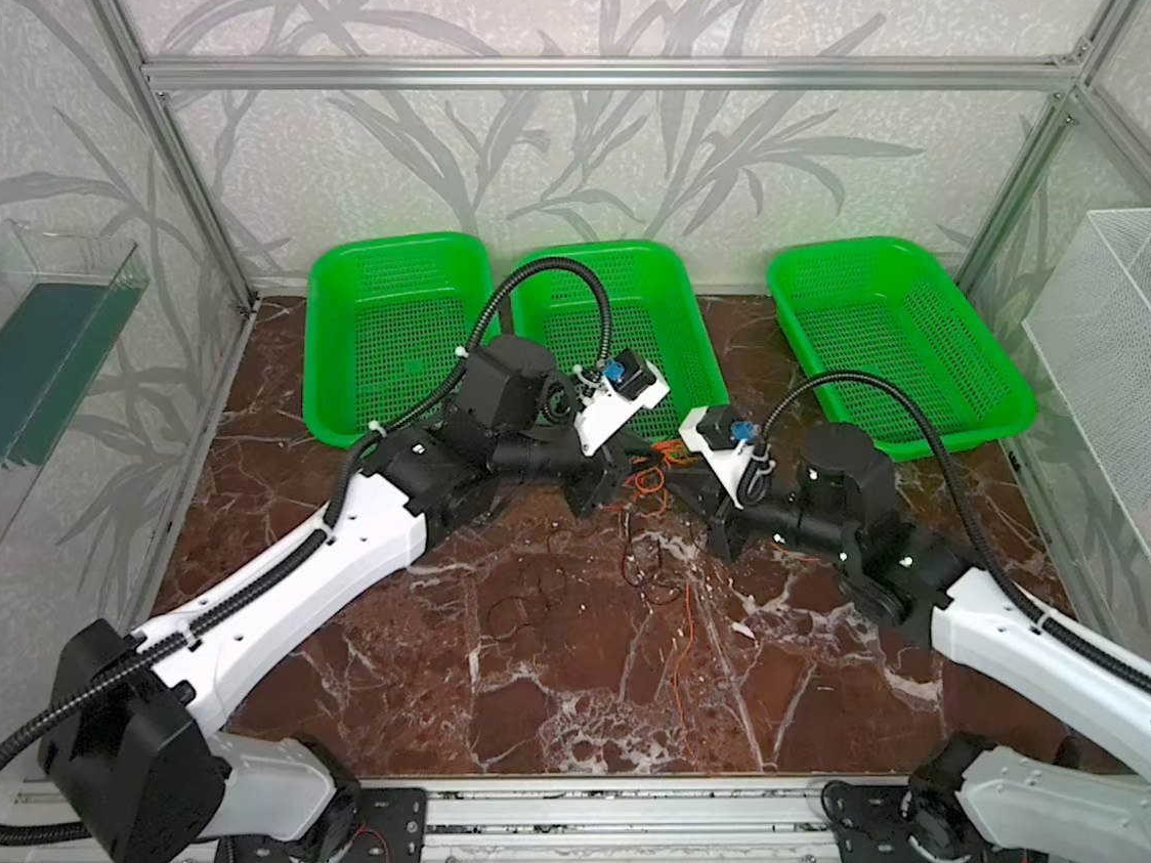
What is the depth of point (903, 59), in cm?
98.0
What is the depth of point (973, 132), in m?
1.06
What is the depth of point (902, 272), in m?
1.18
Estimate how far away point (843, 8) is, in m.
0.93
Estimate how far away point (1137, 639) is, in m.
0.91
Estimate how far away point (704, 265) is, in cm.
123.6
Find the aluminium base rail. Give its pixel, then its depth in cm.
(482, 831), 76.7 cm
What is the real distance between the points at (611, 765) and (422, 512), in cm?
44.8
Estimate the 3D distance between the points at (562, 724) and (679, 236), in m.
0.73
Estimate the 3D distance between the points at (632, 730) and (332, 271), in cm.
78.8
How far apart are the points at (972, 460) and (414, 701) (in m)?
0.79
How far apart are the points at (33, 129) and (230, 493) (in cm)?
48.6
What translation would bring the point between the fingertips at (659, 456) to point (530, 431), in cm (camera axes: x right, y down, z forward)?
-11.8, -3.4, -10.4
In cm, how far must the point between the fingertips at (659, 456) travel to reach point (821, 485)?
16.8
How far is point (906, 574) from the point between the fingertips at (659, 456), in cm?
23.7
